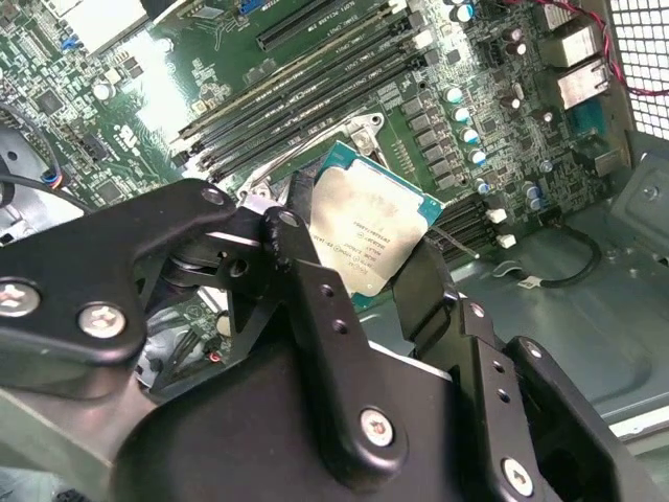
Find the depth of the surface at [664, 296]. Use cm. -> Depth: 19.7 cm.
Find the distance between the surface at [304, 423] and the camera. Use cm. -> It's 6.5 cm away.
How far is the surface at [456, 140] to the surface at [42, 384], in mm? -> Straight line: 247 mm.
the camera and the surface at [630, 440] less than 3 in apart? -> no
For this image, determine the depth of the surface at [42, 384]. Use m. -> About 0.055 m.
